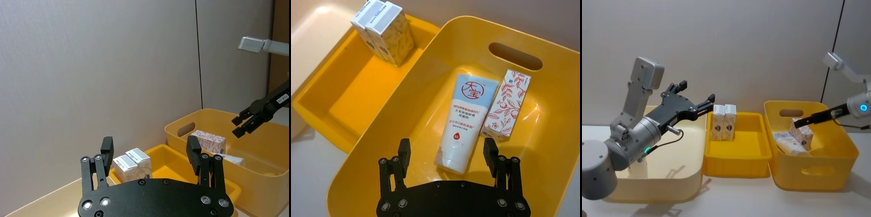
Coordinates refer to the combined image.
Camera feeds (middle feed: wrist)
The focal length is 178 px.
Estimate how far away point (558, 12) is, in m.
0.187
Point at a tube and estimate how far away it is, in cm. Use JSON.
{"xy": [465, 121], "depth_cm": 27.2}
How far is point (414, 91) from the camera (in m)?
0.257
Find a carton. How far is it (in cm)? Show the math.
Position in the image: (506, 103)
Endpoints: (494, 100), (519, 110)
Size in the image = sqrt((519 - 494)**2 + (110 - 100)**2) = 27 px
Physical size ~ 3.7 cm
Distance = focal length * physical size / size in the image = 178 * 3.7 / 27 = 24.4 cm
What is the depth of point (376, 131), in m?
0.221
